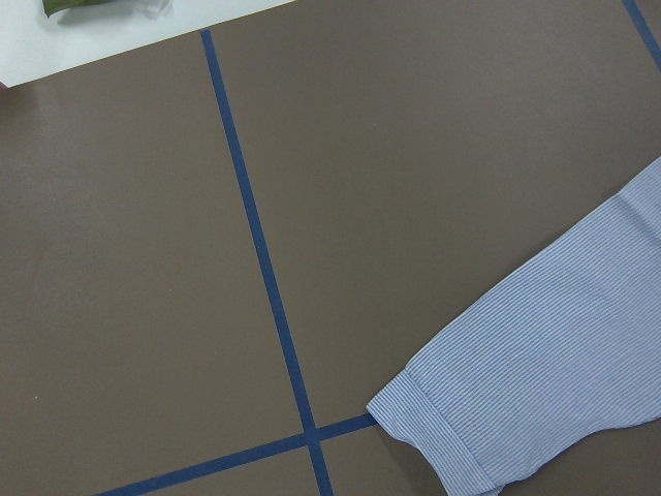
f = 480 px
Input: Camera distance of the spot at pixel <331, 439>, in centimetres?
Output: Approximately 38.5cm.
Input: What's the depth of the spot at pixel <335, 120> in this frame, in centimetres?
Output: Approximately 44.8cm.
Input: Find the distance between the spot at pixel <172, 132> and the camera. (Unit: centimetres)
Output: Approximately 45.5cm.
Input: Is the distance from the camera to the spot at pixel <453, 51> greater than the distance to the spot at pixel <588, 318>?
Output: Yep.
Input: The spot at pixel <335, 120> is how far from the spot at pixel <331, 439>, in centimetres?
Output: Approximately 28.0cm.
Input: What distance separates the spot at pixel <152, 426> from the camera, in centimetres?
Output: Approximately 39.5cm.
